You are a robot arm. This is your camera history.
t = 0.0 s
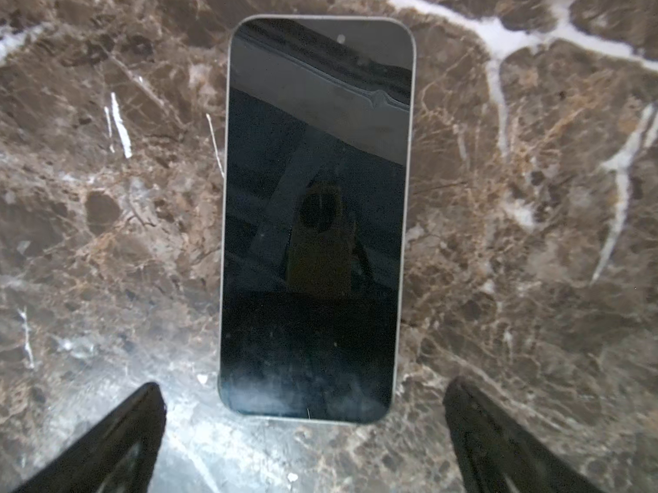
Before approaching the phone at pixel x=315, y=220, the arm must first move 0.5 cm right and 3.8 cm up.
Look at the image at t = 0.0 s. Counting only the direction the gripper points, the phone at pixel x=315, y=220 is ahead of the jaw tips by 4.6 cm.
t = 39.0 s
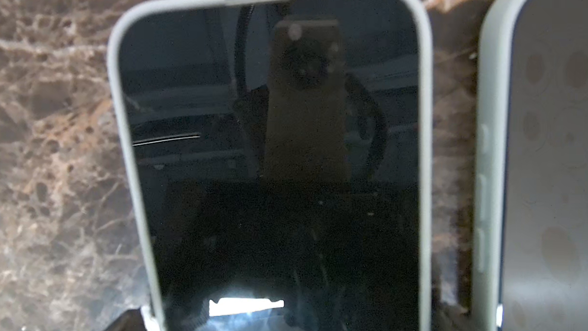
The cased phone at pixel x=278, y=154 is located 4.8 cm from the end effector's fingertips.
